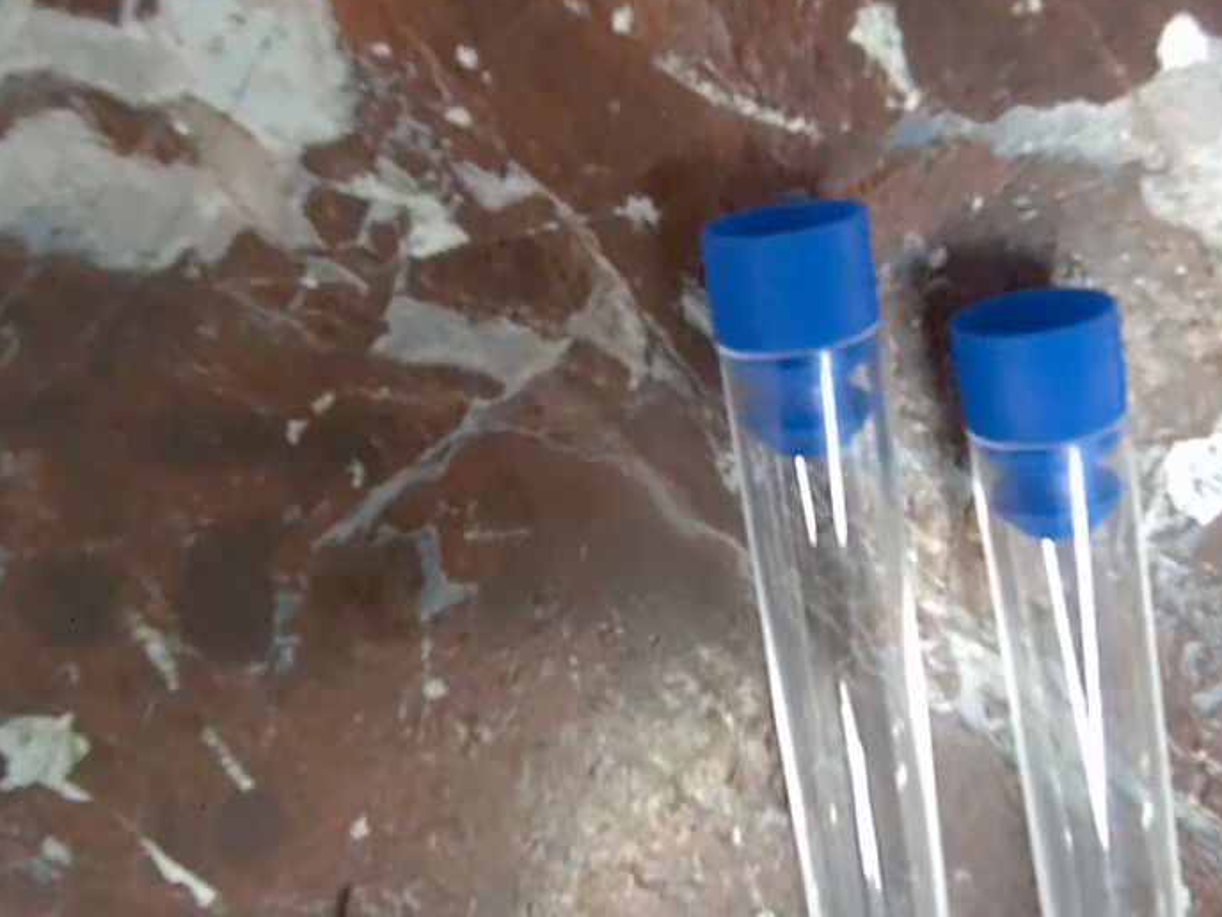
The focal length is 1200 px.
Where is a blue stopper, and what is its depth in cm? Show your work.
Position in the image: (1043, 374)
Endpoints: (969, 428), (1127, 402)
Size in pixels = sqrt((1127 - 969)^2 + (428 - 402)^2) = 160 px
Actual size: about 1.4 cm
Depth = focal length * actual size / size in pixels = 1200 * 1.4 / 160 = 10.5 cm
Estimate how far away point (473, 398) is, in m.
0.119
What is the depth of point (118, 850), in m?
0.126
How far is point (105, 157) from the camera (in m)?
0.111
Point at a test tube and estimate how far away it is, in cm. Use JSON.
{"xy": [793, 294], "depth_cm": 10.4}
